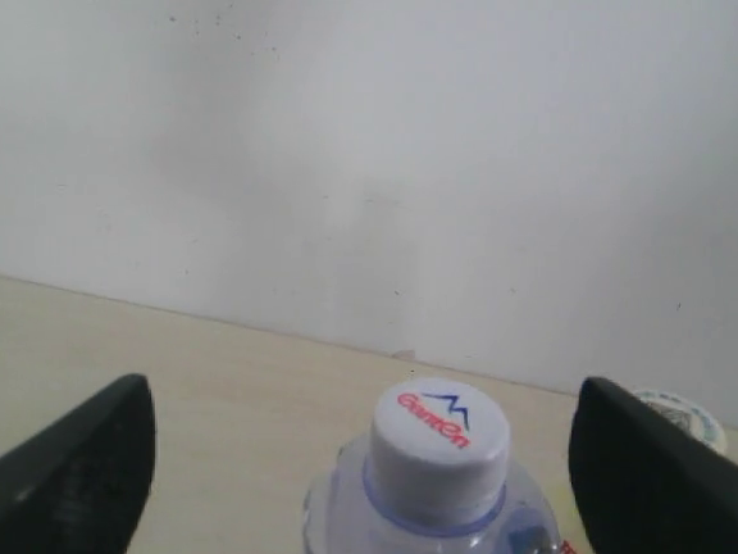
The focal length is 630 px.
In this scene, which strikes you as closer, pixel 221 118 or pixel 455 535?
pixel 455 535

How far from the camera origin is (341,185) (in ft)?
1.74

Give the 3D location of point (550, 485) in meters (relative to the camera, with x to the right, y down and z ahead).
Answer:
(0.127, 0.146, 0.451)

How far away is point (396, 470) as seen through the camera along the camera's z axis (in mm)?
142

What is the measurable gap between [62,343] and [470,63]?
1.382 ft

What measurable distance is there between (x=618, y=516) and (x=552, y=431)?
0.42m

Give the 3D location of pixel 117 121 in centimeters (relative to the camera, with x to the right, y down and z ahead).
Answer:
(-22.5, -13.9, 56.3)

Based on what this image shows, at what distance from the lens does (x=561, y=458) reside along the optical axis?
18.83 inches

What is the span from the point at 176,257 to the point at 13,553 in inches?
21.87

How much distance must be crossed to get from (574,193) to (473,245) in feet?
0.29

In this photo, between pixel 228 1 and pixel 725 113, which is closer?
pixel 725 113

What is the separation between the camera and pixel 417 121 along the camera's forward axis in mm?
491

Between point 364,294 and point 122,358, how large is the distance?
216 millimetres

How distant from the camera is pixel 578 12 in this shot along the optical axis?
1.402 ft

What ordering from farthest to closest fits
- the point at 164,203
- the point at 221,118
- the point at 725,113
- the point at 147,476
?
the point at 164,203
the point at 221,118
the point at 725,113
the point at 147,476

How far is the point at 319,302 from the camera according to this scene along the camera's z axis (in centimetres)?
58.5

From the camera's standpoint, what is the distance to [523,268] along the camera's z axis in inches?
20.39

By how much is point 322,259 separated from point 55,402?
238 mm

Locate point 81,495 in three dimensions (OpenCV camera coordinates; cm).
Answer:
(-4.0, 3.0, 9.0)

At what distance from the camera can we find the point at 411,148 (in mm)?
501

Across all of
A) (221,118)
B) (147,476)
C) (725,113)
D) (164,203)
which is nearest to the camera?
(147,476)

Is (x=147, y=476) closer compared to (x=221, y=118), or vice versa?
(x=147, y=476)

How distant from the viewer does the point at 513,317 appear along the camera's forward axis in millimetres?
539
